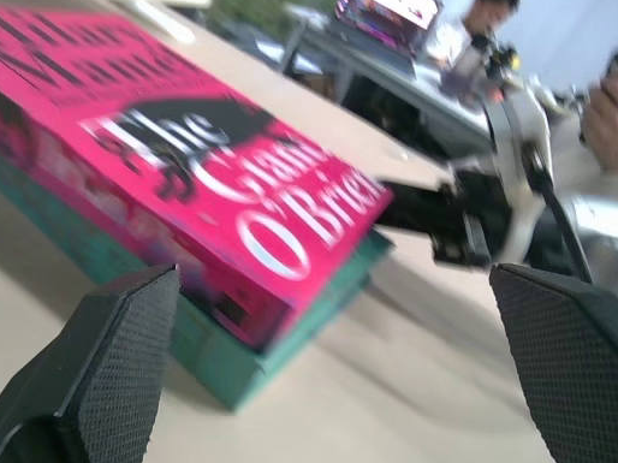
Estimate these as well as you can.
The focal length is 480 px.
Can you measure the point at (390, 0) to the point at (272, 83)? In millimeters, please.
=> 1085
How far is the point at (390, 0) from me, looking through this camera? In millimeters, please.
=> 1507
The point at (302, 197) and the point at (416, 1): which is further from the camera?
=> point at (416, 1)
Find which of the point at (155, 178) and the point at (272, 83) lies farther from the camera.
=> point at (272, 83)
